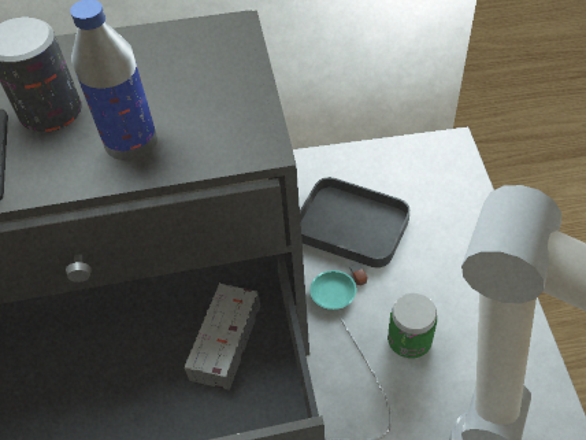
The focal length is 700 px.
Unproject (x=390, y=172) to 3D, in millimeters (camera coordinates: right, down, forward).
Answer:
(198, -97, 1412)

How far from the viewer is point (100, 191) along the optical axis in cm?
79.3

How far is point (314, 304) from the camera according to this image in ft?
4.024

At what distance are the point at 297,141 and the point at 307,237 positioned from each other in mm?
372

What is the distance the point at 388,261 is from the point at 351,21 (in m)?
0.471

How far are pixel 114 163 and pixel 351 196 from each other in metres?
0.639

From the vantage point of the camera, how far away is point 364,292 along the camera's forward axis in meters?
1.237

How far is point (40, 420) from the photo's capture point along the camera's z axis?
944mm

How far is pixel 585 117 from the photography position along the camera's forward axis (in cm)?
259.6

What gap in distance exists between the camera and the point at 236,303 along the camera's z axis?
99.1cm

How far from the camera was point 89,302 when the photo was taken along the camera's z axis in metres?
1.026

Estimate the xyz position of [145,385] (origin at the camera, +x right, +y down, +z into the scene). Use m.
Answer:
(-0.201, 0.227, 0.966)

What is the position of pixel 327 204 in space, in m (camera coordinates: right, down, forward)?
(0.068, -0.029, 1.363)

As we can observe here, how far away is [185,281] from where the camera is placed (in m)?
1.030

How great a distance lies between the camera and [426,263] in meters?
1.268
